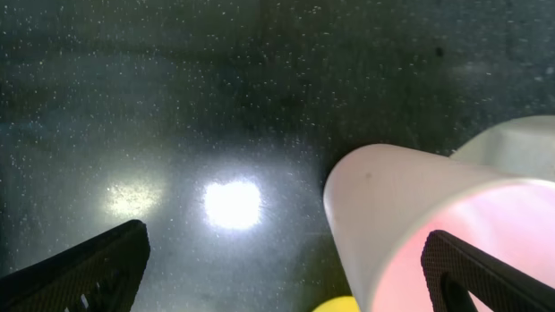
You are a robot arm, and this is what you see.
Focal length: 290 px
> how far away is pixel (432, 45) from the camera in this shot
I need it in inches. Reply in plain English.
The camera is 6.1 inches from pixel (432, 45).
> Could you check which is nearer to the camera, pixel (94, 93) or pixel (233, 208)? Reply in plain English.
Pixel (94, 93) is closest.
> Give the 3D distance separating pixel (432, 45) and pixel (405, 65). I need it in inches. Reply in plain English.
Just about 0.7 inches.
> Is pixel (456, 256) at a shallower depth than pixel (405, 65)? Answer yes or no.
Yes
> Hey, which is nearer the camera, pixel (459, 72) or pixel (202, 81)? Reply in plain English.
Going with pixel (202, 81).
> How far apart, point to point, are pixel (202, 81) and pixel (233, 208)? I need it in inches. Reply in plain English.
~2.7 inches
